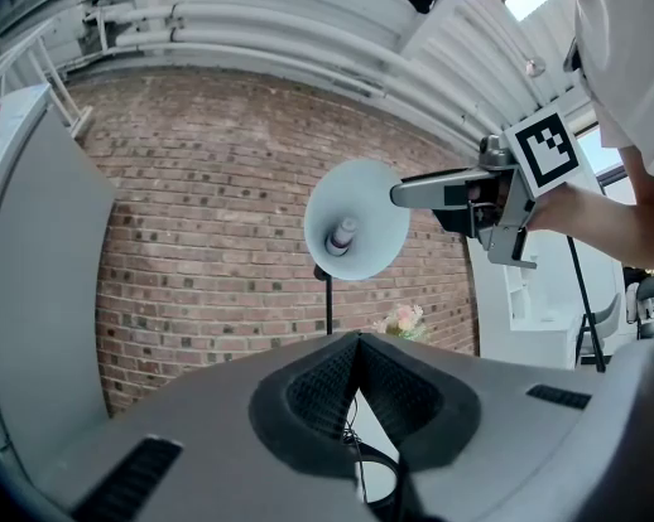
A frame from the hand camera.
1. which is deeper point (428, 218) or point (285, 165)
point (428, 218)
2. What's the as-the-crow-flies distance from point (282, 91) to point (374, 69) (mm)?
682
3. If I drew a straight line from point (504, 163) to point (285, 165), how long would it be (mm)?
985
